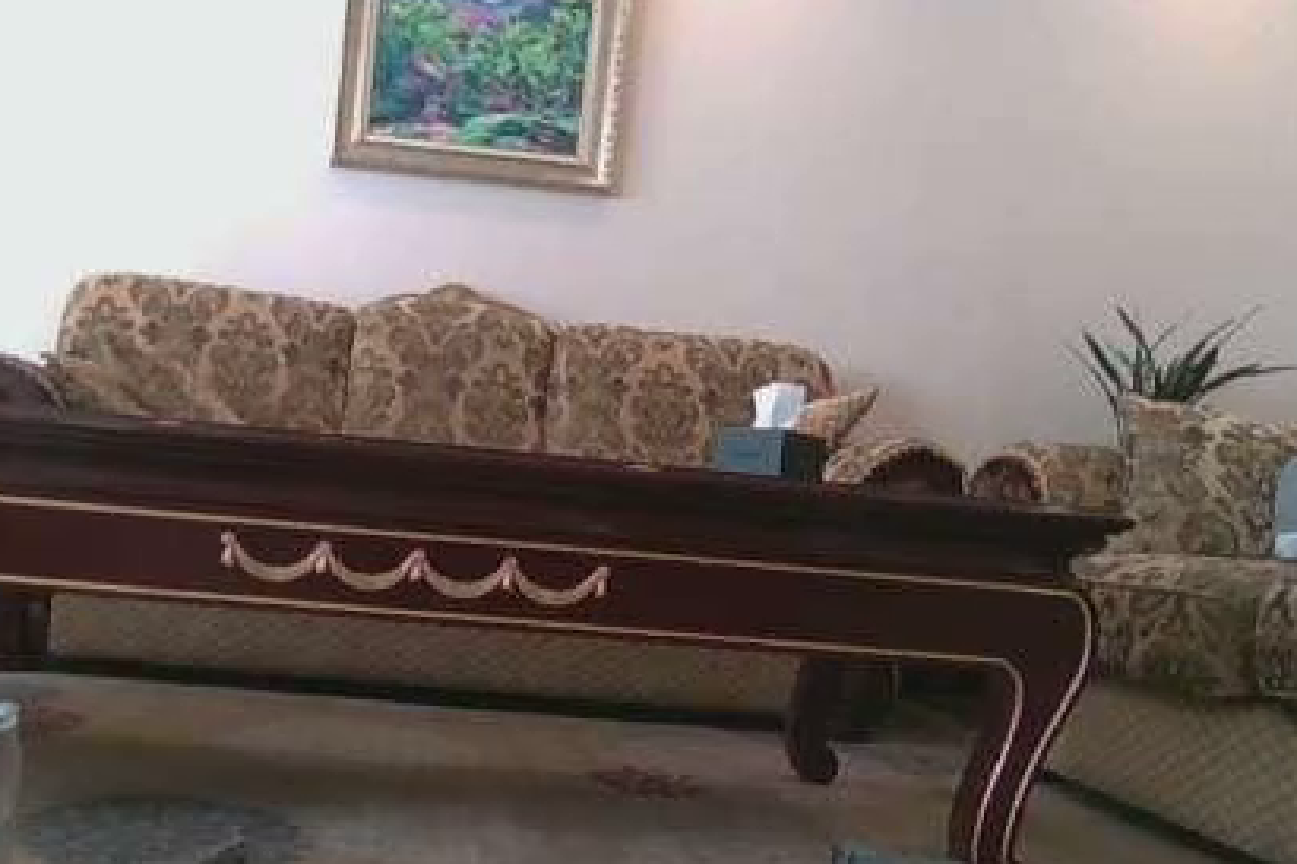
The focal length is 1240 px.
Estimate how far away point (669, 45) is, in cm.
352.2
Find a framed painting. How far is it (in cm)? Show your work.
Position in the image: (482, 61)
Edge pixels: (342, 46), (625, 77)
Apparent size = √((625 − 342)² + (77 − 46)²) = 285 px
Real size ≈ 80.1 cm
Depth = focal length × real size ÷ apparent size = 1240 × 80.1 ÷ 285 = 348.5 cm
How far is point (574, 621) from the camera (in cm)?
146.9
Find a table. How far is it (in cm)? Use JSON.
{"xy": [434, 558], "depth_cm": 145.3}
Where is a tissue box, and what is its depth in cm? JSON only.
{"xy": [773, 441], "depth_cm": 178.6}
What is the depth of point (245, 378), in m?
3.187
